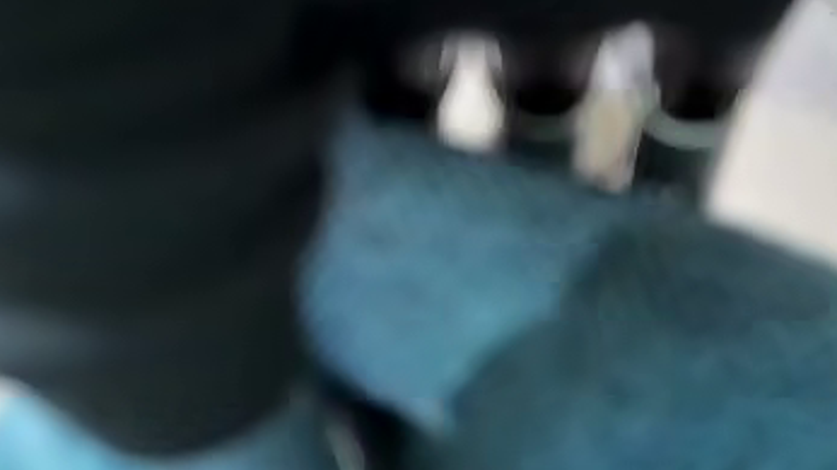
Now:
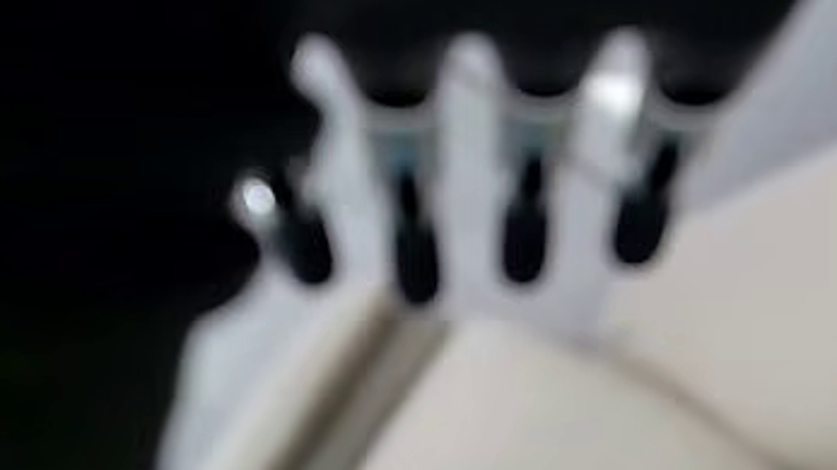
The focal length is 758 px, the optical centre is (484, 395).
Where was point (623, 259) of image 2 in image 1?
on the gripper
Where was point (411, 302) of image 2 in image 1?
moved
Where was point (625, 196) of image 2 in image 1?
on the gripper
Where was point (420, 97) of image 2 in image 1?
on the gripper
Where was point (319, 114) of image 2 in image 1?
on the gripper
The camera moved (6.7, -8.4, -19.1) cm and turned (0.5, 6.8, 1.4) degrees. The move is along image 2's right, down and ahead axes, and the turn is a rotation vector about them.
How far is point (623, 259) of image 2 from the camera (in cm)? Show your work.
Match in image 1: it moves with the camera, so can't triangulate
Depth by eye ≈ 15.1 cm
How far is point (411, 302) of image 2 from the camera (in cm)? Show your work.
Match in image 1: it moved, so can't triangulate
Depth by eye ≈ 16.2 cm
